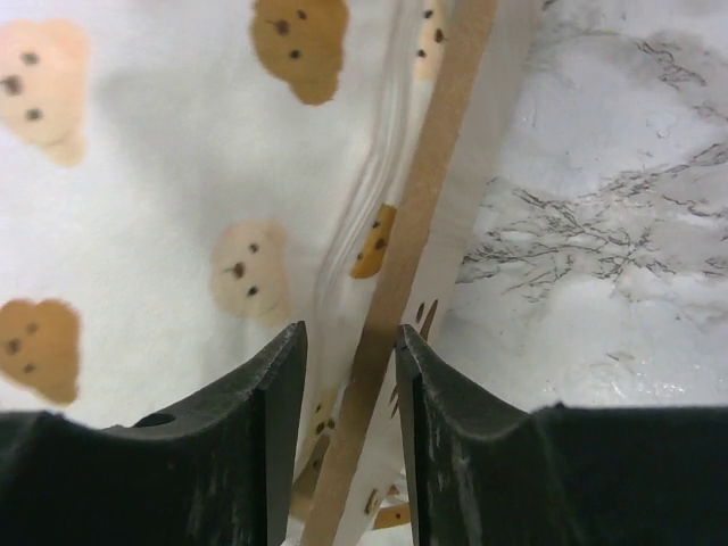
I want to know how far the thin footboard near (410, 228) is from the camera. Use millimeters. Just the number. 149
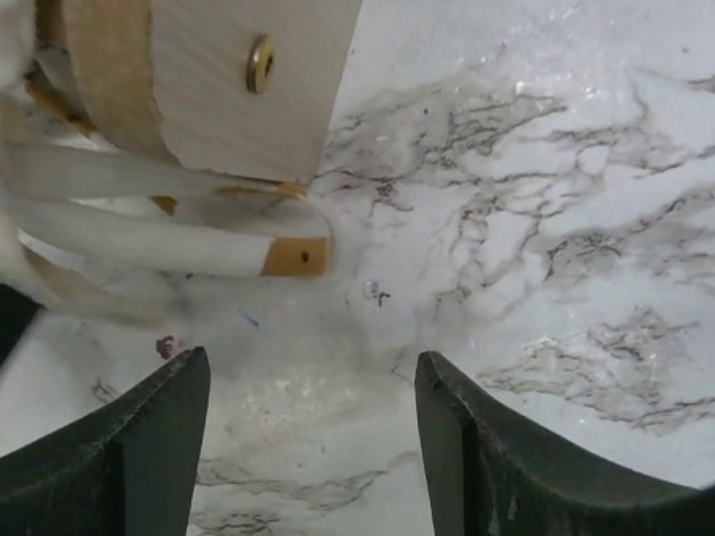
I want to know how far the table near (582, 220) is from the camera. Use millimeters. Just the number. 218
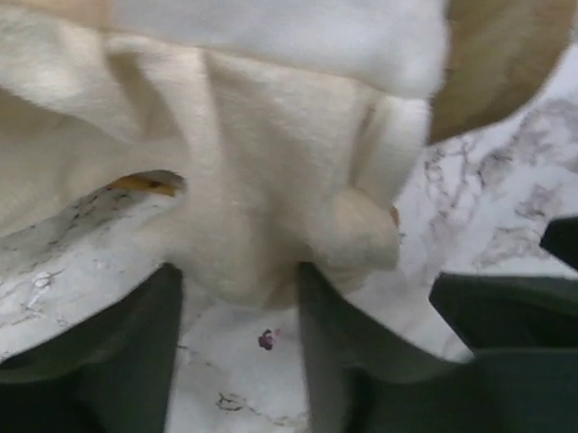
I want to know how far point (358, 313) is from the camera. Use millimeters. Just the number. 103
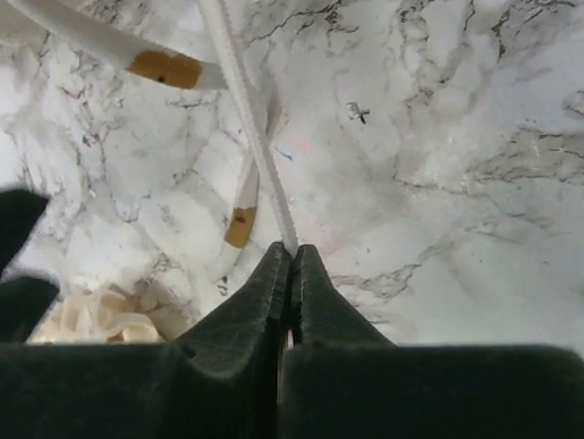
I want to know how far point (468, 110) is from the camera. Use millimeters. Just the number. 172
